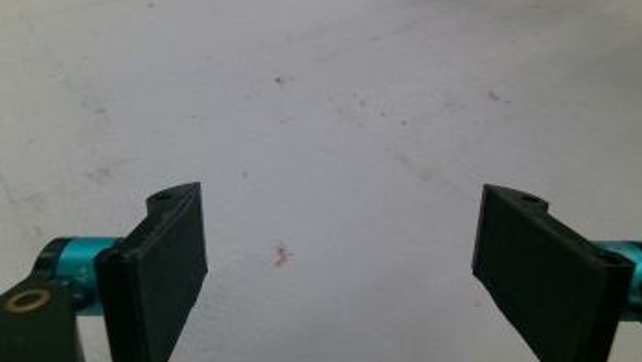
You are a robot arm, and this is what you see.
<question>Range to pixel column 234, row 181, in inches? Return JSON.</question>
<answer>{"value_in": 8.3}</answer>
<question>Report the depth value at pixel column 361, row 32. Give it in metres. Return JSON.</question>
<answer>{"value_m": 0.327}</answer>
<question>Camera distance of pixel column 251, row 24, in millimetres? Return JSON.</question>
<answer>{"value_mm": 325}</answer>
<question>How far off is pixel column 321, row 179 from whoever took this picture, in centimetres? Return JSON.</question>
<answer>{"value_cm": 21.6}</answer>
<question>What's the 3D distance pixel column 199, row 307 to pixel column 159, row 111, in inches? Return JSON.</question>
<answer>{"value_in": 5.4}</answer>
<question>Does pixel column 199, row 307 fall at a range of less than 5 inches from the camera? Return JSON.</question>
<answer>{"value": false}</answer>
